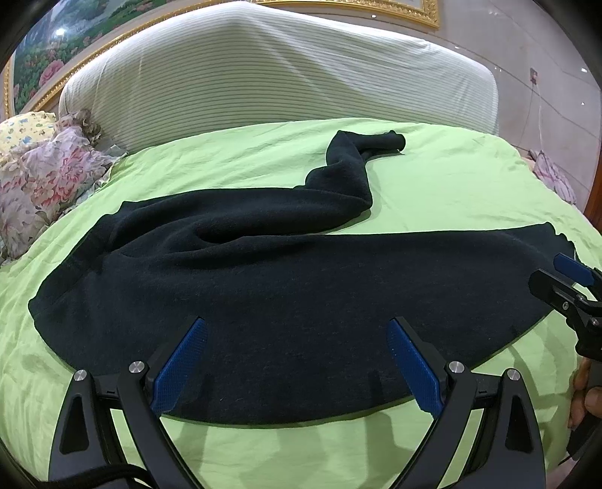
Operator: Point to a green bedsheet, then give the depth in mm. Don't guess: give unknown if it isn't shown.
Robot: (433, 188), 276 millimeters
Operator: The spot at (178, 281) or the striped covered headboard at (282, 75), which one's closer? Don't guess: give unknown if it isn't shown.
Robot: spot at (178, 281)
